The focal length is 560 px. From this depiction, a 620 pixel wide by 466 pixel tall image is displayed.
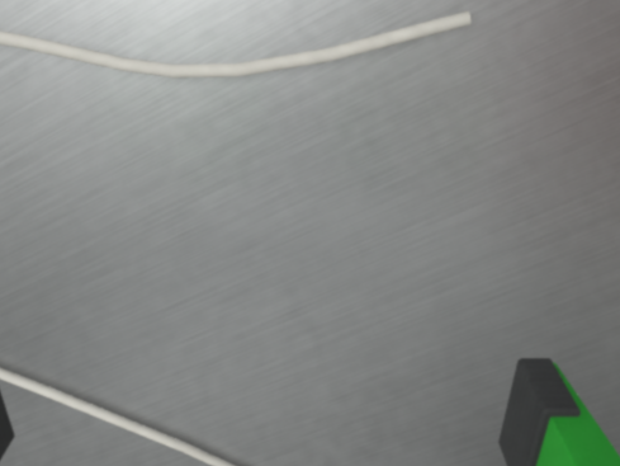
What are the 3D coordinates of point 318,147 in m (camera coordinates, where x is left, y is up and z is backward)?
(-0.003, 0.026, -0.173)

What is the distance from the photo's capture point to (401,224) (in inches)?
7.25

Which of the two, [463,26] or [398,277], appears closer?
[463,26]

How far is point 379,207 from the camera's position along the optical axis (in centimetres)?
18.2

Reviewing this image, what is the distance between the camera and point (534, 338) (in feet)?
0.670

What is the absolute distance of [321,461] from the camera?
0.234 m

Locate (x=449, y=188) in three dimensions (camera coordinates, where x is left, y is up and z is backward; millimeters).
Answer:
(-44, 14, -178)

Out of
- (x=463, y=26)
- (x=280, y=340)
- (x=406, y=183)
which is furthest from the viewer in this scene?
(x=280, y=340)

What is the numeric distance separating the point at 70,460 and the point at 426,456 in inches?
5.90

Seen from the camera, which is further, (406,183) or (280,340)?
(280,340)

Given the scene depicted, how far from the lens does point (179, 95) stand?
16.6cm

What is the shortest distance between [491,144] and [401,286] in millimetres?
57

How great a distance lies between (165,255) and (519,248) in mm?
119

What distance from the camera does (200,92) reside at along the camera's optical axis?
166 millimetres

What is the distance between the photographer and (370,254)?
7.46 inches

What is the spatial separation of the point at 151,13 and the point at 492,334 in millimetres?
155

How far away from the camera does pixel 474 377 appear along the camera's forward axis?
8.37 inches

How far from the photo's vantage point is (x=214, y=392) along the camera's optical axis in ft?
0.716

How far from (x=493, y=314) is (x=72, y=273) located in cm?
14.9

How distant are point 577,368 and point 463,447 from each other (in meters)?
0.056

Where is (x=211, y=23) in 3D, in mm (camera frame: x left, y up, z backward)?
(28, 59, -157)

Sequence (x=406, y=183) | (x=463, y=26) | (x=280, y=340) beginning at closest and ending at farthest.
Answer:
(x=463, y=26) → (x=406, y=183) → (x=280, y=340)
